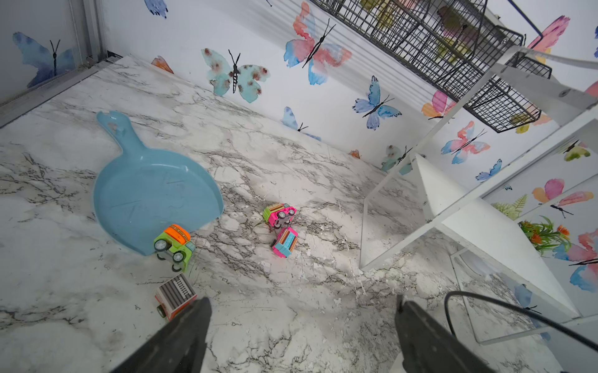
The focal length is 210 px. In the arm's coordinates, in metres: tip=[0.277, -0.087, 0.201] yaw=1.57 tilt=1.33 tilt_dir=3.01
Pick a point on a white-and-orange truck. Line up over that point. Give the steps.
White-and-orange truck: at (174, 296)
Spot straight below the gripper: below the picture
Offset right in the picture ≈ -0.062 m
Offset up in the picture ≈ 0.051 m
Picture right, in the arm's axes = (cos(yaw), sin(yaw)) = (cos(1.57), sin(1.57)) = (0.001, 1.000)
Picture up, in the arm's axes = (-sin(yaw), cos(yaw)) = (-1.000, 0.001)
Move = offset right × picture right + offset up × picture up = -0.062 × (0.001, 1.000) + 0.051 × (-1.000, 0.001) = (-0.051, -0.062) m
Goal = tip + move = (0.277, -0.087) + (-0.051, -0.062) = (0.226, -0.149) m
Distance to move = √((-0.051)² + (-0.062)²) = 0.080 m
Already lined up (within 0.02 m)? 0.080 ≥ 0.02, so no
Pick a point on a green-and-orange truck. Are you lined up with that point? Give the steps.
Green-and-orange truck: at (173, 247)
Spot straight below the gripper: below the picture
Offset right in the picture ≈ -0.083 m
Offset up in the picture ≈ 0.100 m
Picture right, in the arm's axes = (cos(yaw), sin(yaw)) = (cos(1.57), sin(1.57)) = (0.001, 1.000)
Picture up, in the arm's axes = (-sin(yaw), cos(yaw)) = (-1.000, 0.001)
Move = offset right × picture right + offset up × picture up = -0.083 × (0.001, 1.000) + 0.100 × (-1.000, 0.001) = (-0.100, -0.083) m
Goal = tip + move = (0.277, -0.087) + (-0.100, -0.083) = (0.177, -0.170) m
Distance to move = √((-0.100)² + (-0.083)²) = 0.130 m
Lined up (within 0.02 m)? 0.130 ≥ 0.02, so no
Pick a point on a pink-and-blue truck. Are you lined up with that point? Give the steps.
Pink-and-blue truck: at (284, 242)
Spot straight below the gripper: below the picture
Offset right in the picture ≈ 0.050 m
Offset up in the picture ≈ 0.142 m
Picture right, in the arm's axes = (cos(yaw), sin(yaw)) = (cos(1.57), sin(1.57)) = (0.001, 1.000)
Picture up, in the arm's axes = (-sin(yaw), cos(yaw)) = (-1.000, 0.001)
Move = offset right × picture right + offset up × picture up = 0.050 × (0.001, 1.000) + 0.142 × (-1.000, 0.001) = (-0.142, 0.050) m
Goal = tip + move = (0.277, -0.087) + (-0.142, 0.050) = (0.135, -0.037) m
Distance to move = √((-0.142)² + 0.050²) = 0.151 m
Lined up (within 0.02 m)? 0.151 ≥ 0.02, so no
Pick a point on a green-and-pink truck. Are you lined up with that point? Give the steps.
Green-and-pink truck: at (279, 215)
Spot straight below the gripper: below the picture
Offset right in the picture ≈ 0.040 m
Offset up in the picture ≈ 0.189 m
Picture right, in the arm's axes = (cos(yaw), sin(yaw)) = (cos(1.57), sin(1.57)) = (0.001, 1.000)
Picture up, in the arm's axes = (-sin(yaw), cos(yaw)) = (-1.000, 0.001)
Move = offset right × picture right + offset up × picture up = 0.040 × (0.001, 1.000) + 0.189 × (-1.000, 0.001) = (-0.189, 0.040) m
Goal = tip + move = (0.277, -0.087) + (-0.189, 0.040) = (0.088, -0.047) m
Distance to move = √((-0.189)² + 0.040²) = 0.193 m
Lined up (within 0.02 m)? 0.193 ≥ 0.02, so no
